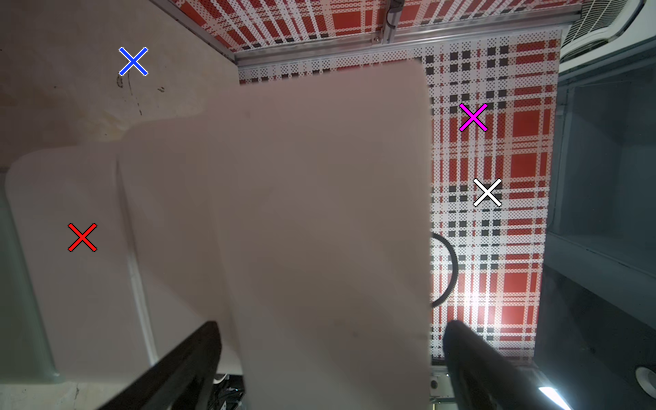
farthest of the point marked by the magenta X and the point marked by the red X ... The point marked by the magenta X.
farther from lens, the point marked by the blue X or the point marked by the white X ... The point marked by the white X.
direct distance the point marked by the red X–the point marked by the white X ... 856 mm.
